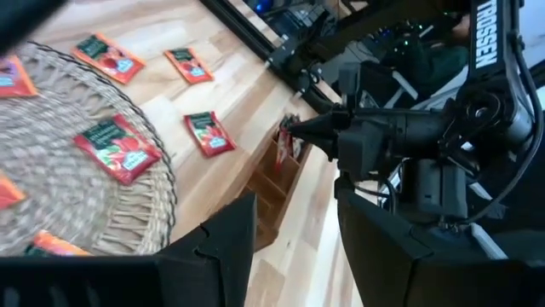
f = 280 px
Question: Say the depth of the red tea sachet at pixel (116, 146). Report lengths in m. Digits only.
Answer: 0.318

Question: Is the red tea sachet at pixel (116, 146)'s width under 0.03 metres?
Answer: no

